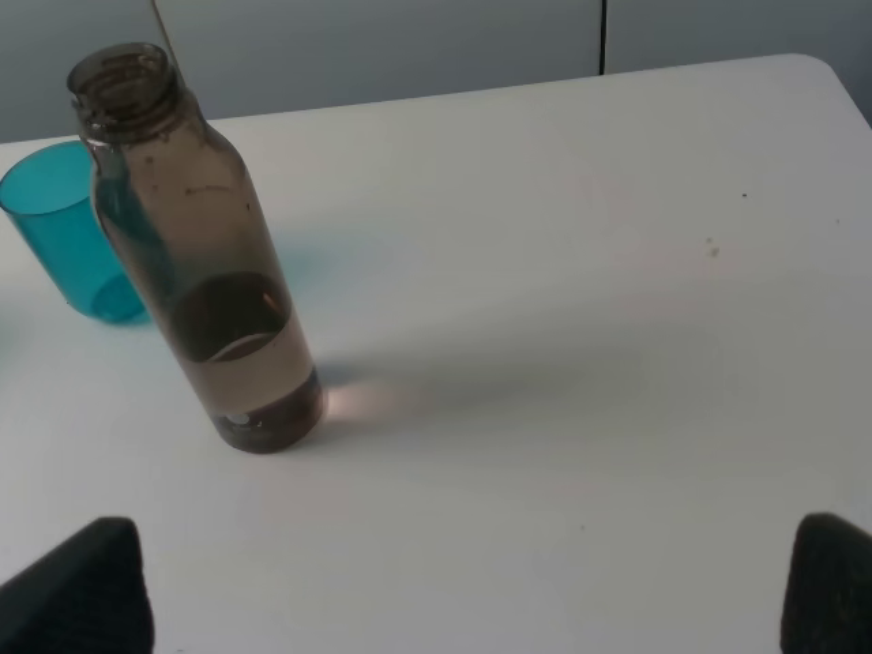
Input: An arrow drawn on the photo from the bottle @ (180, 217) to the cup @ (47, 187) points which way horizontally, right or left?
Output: left
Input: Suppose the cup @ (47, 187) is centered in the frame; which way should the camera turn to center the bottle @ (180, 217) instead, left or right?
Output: right
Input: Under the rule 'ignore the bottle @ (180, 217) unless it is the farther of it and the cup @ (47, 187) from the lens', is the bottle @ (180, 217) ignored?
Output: yes
